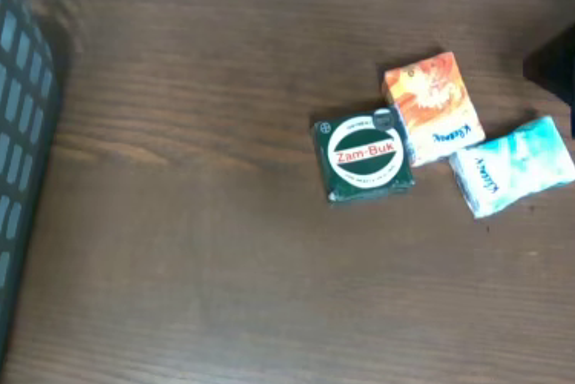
The orange packet located at (428, 94), compared to the teal packet located at (515, 165), appears on the left side in the image.
Sliding the orange packet located at (428, 94) over to the teal packet located at (515, 165) would move it in the image in this vertical direction: down.
